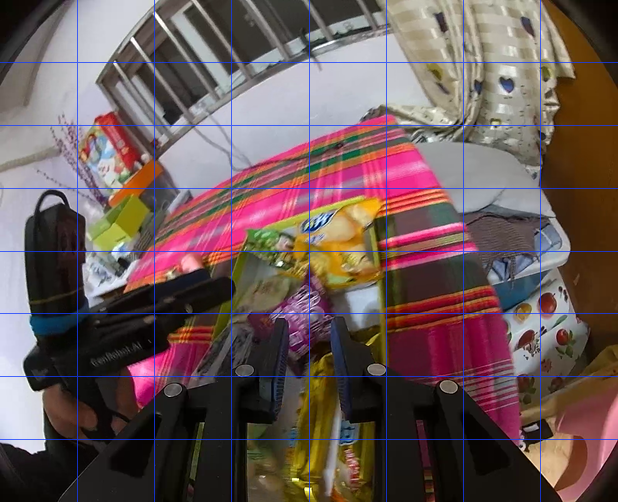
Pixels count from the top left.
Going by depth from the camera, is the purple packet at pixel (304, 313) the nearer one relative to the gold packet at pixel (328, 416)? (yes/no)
No

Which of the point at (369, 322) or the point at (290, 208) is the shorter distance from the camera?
The point at (369, 322) is closer.

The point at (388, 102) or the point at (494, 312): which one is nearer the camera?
Pretty sure it's the point at (494, 312).

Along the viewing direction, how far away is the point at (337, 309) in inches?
Estimated at 8.0 inches.

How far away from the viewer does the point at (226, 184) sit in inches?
Roughly 24.0 inches.

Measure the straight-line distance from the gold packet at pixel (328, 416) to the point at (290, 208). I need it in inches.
About 11.5 inches.

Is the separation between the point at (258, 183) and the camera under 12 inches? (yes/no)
No

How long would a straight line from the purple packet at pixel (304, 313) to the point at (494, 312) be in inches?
Straight line: 5.7 inches.

